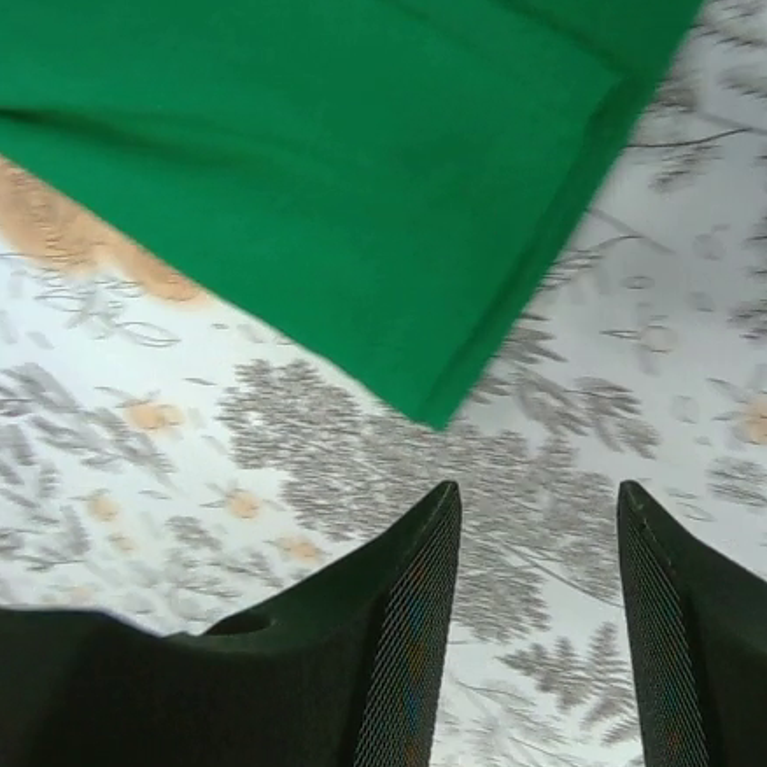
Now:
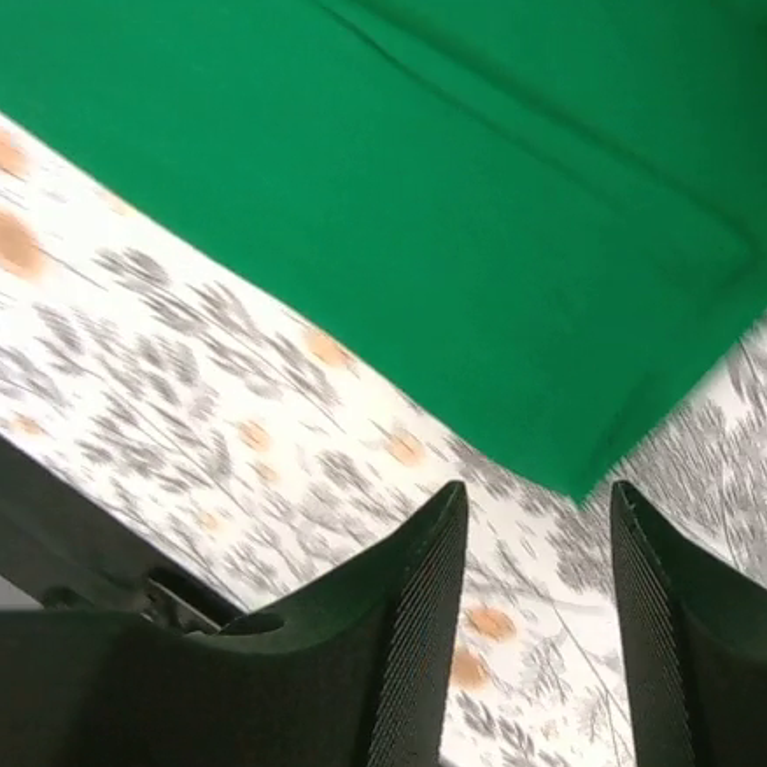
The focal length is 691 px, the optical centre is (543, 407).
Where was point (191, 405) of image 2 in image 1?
[41, 482]
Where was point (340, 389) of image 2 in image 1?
[173, 453]
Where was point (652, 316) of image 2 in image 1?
[433, 356]
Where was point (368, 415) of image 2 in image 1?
[205, 476]
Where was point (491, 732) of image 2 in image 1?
out of view
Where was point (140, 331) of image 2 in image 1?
out of view
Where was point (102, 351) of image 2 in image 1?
out of view
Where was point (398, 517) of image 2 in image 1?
[258, 570]
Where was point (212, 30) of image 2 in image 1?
out of view
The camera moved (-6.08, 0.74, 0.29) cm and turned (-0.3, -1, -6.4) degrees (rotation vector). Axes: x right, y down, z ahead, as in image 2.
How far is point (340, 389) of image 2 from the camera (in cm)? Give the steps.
Same point in image 1: (173, 453)
Lens distortion: small
With the camera's turn undone = (173, 453) rotated by (0.3, 1, 6.4) degrees = (186, 409)
Shift in x = 186 − 340 = -154 px
Pixels from centre = 186 − 543 = -357 px
Depth = (focal length × move right − pixels from centre × move ahead) ÷ shift = (691 × (-6.08) − (-357) × 0.29) ÷ (-154) = (-4201.28 − (-103.53)) ÷ (-154) = -4097.75 ÷ (-154) = 26.6 cm
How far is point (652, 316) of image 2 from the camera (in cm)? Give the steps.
Same point in image 1: (433, 356)
Lens distortion: small
With the camera's turn undone = (433, 356) rotated by (0.3, 1, 6.4) degrees = (452, 341)
Shift in x = 452 − 652 = -200 px
Pixels from centre = 452 − 543 = -91 px
Depth = (focal length × move right − pixels from centre × move ahead) ÷ shift = (691 × (-6.08) − (-91) × 0.29) ÷ (-200) = (-4201.28 − (-26.39)) ÷ (-200) = -4174.89 ÷ (-200) = 20.9 cm
